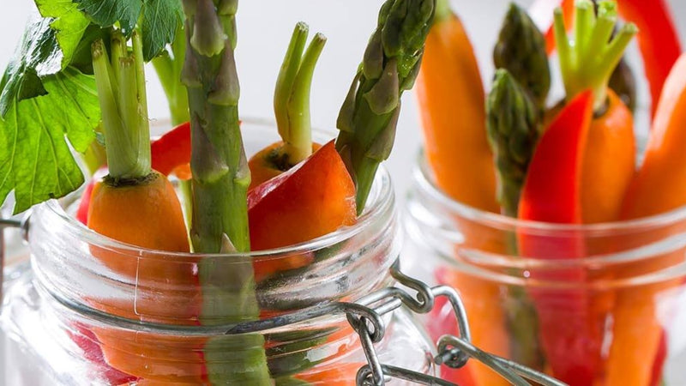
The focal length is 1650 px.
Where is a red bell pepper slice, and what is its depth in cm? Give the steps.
Pixel: (171, 149)
Edge pixels: (158, 171), (189, 123)
Size in pixels = sqrt((189 - 158)**2 + (171 - 123)**2) = 57 px
Physical size ~ 1.3 cm
Depth = focal length * physical size / size in pixels = 1650 * 1.3 / 57 = 37.6 cm
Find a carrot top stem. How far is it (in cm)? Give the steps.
Pixel: (123, 106)
Edge pixels: (116, 33), (131, 178)
Size in pixels = sqrt((131 - 116)**2 + (178 - 33)**2) = 146 px
Physical size ~ 3.0 cm
Depth = focal length * physical size / size in pixels = 1650 * 3.0 / 146 = 33.9 cm
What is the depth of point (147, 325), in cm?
34.6
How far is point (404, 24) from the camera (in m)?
0.346
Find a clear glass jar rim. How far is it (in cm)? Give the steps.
Pixel: (321, 242)
Edge pixels: (72, 232), (391, 206)
Size in pixels = sqrt((391 - 72)**2 + (232 - 206)**2) = 320 px
Physical size ~ 6.9 cm
Depth = focal length * physical size / size in pixels = 1650 * 6.9 / 320 = 35.6 cm
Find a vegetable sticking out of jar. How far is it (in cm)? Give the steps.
Pixel: (129, 159)
Edge pixels: (113, 34), (134, 273)
Size in pixels = sqrt((134 - 113)**2 + (273 - 34)**2) = 240 px
Physical size ~ 4.9 cm
Depth = focal length * physical size / size in pixels = 1650 * 4.9 / 240 = 33.7 cm
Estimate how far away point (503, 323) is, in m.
0.510
